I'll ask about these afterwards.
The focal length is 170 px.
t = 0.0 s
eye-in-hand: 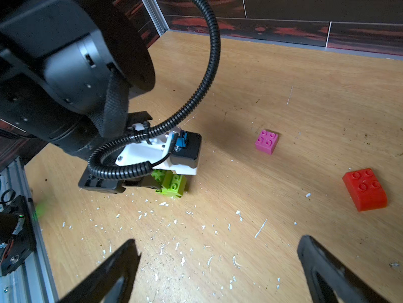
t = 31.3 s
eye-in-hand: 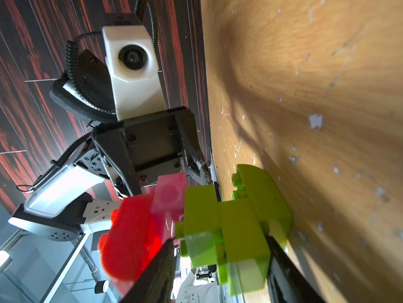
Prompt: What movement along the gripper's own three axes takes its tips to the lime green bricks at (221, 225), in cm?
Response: right 0.3 cm, then up 2.1 cm, then back 0.5 cm

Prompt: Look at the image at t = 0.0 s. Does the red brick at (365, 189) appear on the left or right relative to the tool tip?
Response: right

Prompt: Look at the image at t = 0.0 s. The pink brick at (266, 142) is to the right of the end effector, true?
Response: yes

